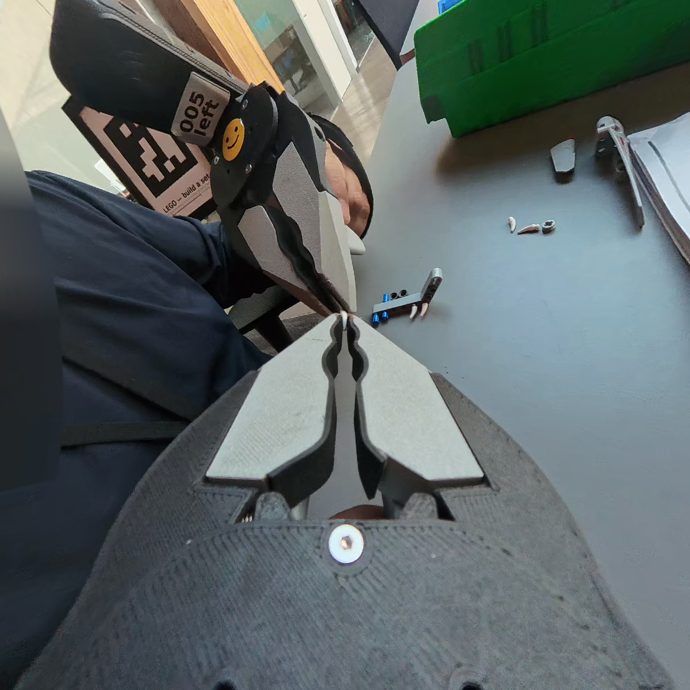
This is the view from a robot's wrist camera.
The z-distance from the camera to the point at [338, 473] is 18.4 cm.
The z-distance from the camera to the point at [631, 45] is 21.1 cm.
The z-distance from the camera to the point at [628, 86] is 22.8 cm.
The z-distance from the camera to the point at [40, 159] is 236.4 cm.
